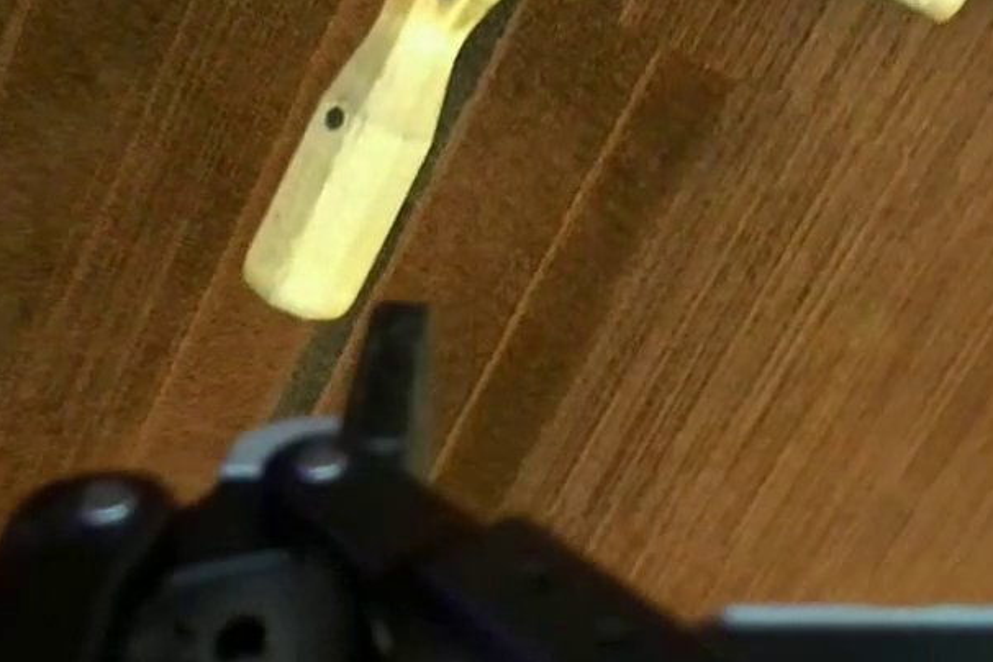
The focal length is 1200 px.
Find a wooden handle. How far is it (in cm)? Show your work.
Pixel: (358, 161)
Endpoints: (325, 95), (428, 145)
Apparent size = √((428 − 325)² + (145 − 95)²) = 114 px
Real size ≈ 3.2 cm
Depth = focal length × real size ÷ apparent size = 1200 × 3.2 ÷ 114 = 33.7 cm
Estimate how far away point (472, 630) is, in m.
0.09
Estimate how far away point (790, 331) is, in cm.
154.7
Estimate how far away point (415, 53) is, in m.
0.33
